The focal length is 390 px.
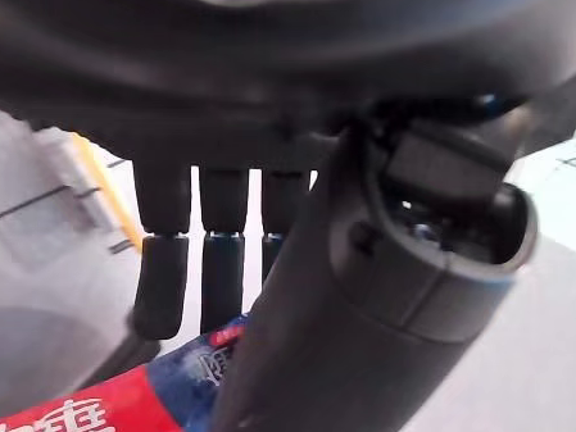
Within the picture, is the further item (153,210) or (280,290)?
(153,210)

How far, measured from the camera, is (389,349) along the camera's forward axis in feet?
0.20

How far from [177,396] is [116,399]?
2.1 cm

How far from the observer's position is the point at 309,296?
0.200 feet

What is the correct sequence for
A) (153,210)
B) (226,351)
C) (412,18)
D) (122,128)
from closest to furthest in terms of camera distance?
(412,18) < (122,128) < (226,351) < (153,210)

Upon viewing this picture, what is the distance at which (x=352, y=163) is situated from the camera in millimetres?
61

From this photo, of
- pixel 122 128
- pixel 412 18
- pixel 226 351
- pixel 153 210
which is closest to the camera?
pixel 412 18

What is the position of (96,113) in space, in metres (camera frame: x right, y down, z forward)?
(-0.030, -0.016, 0.062)

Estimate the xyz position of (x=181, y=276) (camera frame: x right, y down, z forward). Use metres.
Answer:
(-0.042, 0.024, 0.149)

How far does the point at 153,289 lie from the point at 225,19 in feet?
0.39

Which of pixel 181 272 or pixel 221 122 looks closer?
pixel 221 122

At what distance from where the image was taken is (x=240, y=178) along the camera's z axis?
0.451 feet

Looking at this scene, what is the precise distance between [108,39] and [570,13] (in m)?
0.06

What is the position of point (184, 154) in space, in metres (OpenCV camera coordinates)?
(-0.023, -0.013, 0.087)

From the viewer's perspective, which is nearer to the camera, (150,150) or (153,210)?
(150,150)

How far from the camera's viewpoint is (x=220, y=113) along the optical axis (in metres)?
0.06

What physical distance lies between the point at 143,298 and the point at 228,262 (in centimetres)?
3.7

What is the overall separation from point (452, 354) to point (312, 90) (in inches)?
1.86

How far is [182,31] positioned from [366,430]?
0.07 metres

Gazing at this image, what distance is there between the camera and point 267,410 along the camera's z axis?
70 millimetres

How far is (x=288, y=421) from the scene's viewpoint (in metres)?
0.07

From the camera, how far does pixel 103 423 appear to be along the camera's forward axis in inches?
4.34

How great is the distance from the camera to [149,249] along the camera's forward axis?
0.14 meters
